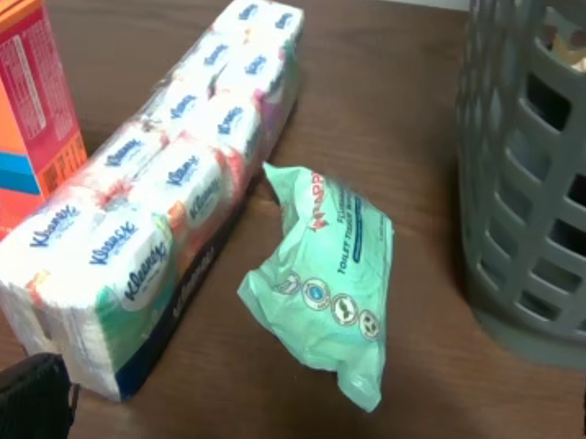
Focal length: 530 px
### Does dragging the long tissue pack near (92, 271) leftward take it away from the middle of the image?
yes

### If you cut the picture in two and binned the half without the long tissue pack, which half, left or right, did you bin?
right

